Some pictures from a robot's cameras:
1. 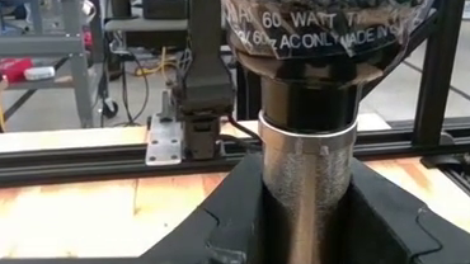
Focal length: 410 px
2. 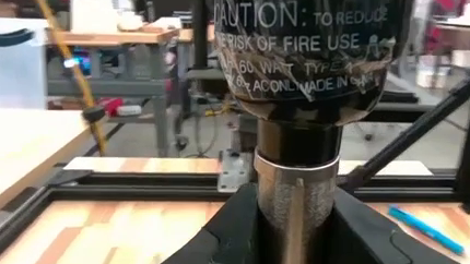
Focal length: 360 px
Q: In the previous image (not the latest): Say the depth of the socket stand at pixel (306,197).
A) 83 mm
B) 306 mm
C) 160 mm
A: A)
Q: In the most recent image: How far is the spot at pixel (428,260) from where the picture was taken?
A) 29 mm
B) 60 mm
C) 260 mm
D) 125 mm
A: B)
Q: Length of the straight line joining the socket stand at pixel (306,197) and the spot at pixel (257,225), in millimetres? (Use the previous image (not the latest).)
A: 13 mm
